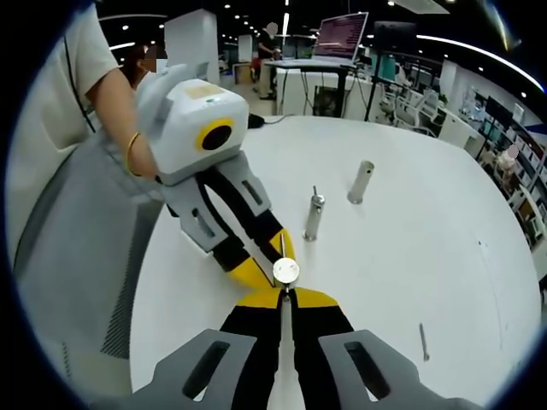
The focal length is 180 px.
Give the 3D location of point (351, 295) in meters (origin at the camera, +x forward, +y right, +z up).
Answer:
(0.165, 0.073, -0.092)

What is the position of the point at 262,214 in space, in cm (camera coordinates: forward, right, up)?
(15.2, -1.6, -0.5)

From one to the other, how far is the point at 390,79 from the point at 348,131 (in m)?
1.51

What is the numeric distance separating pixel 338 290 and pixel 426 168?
0.39 metres

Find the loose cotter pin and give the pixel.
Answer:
(424, 342)

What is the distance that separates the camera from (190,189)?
12.2 cm

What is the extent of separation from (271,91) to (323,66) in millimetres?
3393

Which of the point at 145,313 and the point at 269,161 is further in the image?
the point at 269,161

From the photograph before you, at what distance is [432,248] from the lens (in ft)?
0.65

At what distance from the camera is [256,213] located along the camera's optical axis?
0.15 metres

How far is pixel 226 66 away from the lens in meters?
4.02

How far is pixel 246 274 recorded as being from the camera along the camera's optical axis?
0.430 feet

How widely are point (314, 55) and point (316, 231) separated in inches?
33.31

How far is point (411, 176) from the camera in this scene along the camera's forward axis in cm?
31.2

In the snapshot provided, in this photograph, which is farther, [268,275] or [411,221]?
[411,221]

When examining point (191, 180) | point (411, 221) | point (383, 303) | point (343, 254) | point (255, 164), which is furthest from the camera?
point (255, 164)

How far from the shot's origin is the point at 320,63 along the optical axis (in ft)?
1.44

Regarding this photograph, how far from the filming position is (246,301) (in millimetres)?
88
